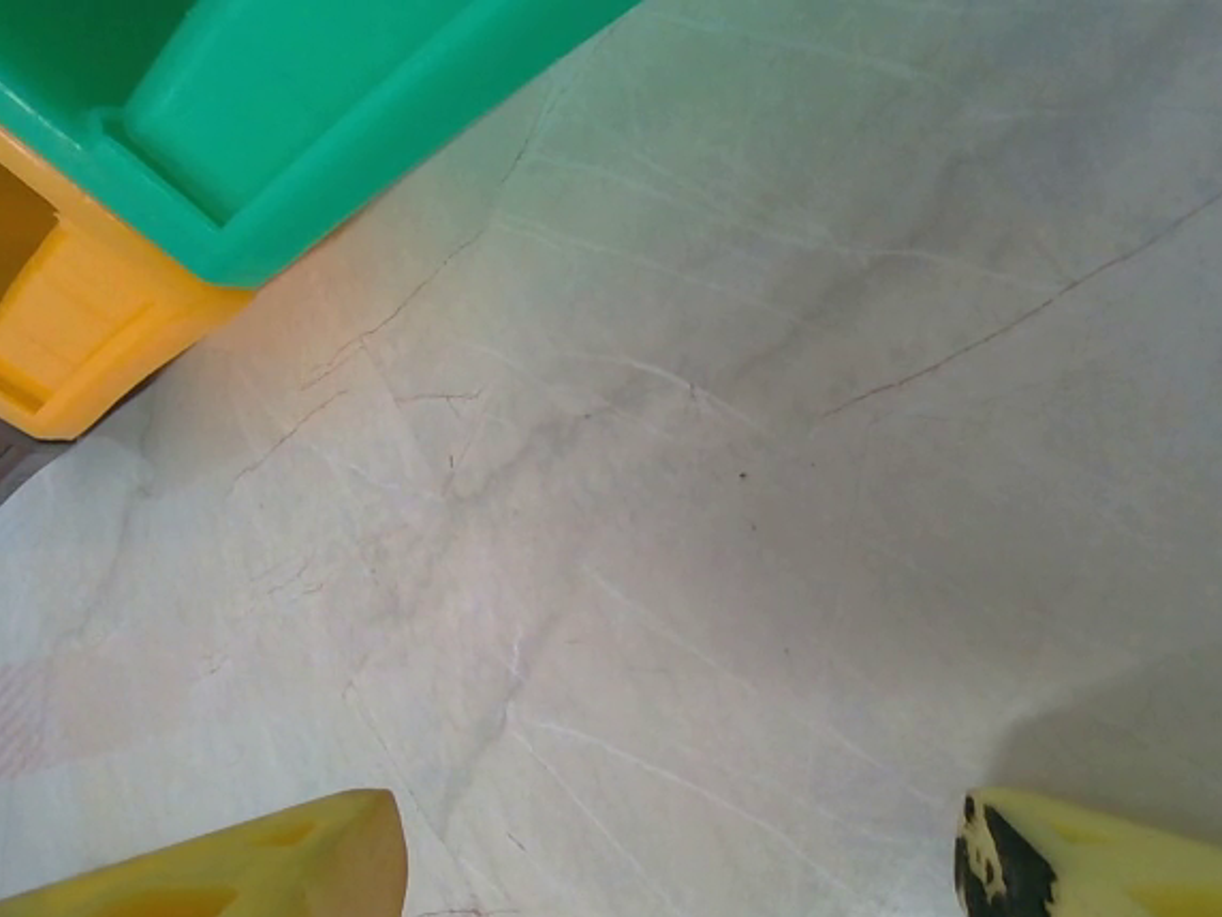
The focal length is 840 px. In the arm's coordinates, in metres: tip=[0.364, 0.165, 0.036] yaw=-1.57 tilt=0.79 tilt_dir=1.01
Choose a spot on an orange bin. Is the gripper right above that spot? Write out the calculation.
Orange bin: pixel (75, 321)
Spot straight below the gripper: (796, 769)
Offset right in the image ≈ -0.145 m
Offset up in the image ≈ 0.070 m
Image right, in the arm's axes = (cos(yaw), sin(yaw)) = (cos(-1.57), sin(-1.57)) = (0.001, -1.000)
Image up, in the arm's axes = (-sin(yaw), cos(yaw)) = (1.000, 0.001)
Move = offset right * image right + offset up * image up = -0.145 * (0.001, -1.000) + 0.070 * (1.000, 0.001) = (0.070, 0.145) m
New position = tip + move = (0.364, 0.165) + (0.070, 0.145) = (0.434, 0.310) m
Distance to move = sqrt(0.070^2 + 0.145^2) = 0.161 m
Lined up (within 0.02 m)? 0.161 >= 0.02, so no
